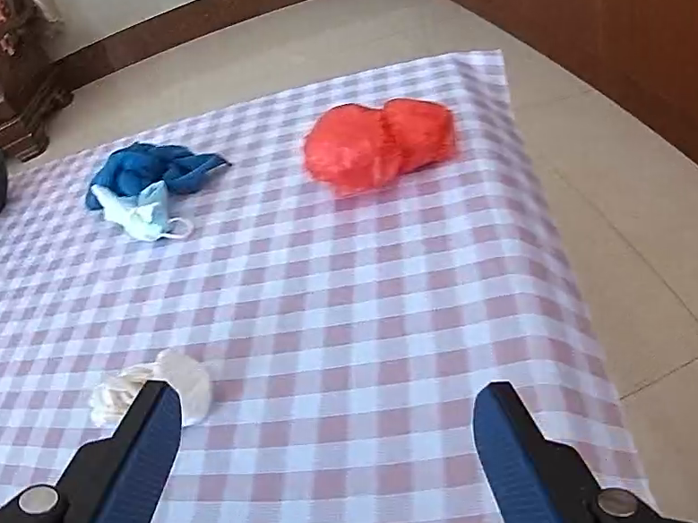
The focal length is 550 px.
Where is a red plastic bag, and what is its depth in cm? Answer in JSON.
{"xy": [351, 152], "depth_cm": 35.1}
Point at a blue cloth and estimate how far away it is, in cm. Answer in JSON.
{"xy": [137, 165], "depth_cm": 44.4}
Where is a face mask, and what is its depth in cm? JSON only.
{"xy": [142, 213], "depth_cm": 39.7}
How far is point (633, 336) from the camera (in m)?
0.723
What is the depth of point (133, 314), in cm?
35.6
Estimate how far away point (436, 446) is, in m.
0.225
